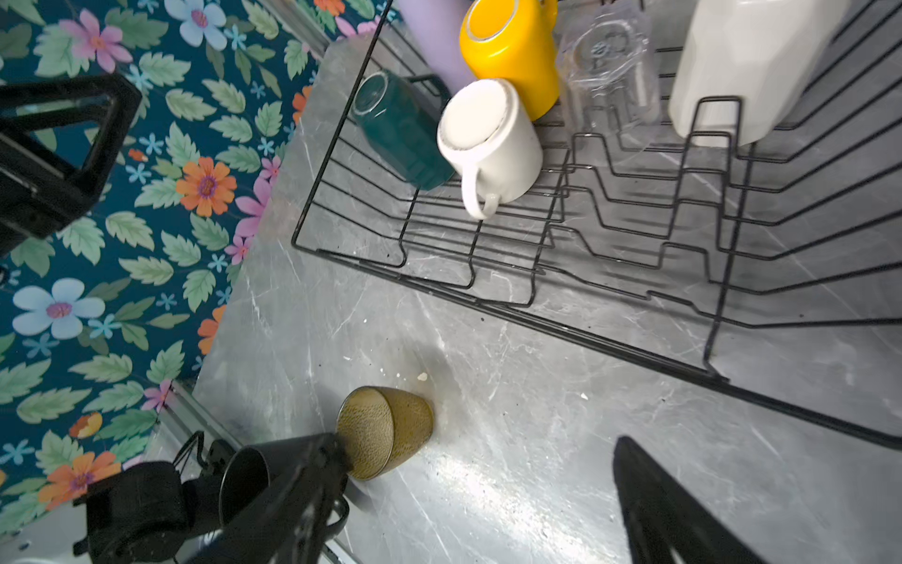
With a tolerance of 4.1 centimetres, is the gripper pointed at the white mug at (490, 145)?
No
how much to nudge the hand left or right for the lilac tumbler
(Unit: centimeters)
4.1 to the left
how far sideways is the teal mug at (396, 116) from the tool tip
(Unit: centimeters)
7.0 to the left
What is the depth gap between the gripper fingertips and the white mug at (490, 145), along the approach direction only? (Unit: centimeters) Just the number.
22.3
How far is the dish rack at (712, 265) from where the fingertips are? (Unit: centimeters) Just the number.
26.7
Still short of the lilac tumbler after the jaws advance 60 centimetres straight ahead?
No
The yellow mug at (505, 30): how far in front of the fingers, along the direction the hand points? (Unit: centimeters) Just the number.
26.4
Estimate the sideways and vertical offset of the yellow mug at (505, 30) from the gripper's line of sight. (Unit: centimeters)
3.2 to the right and 13.9 up
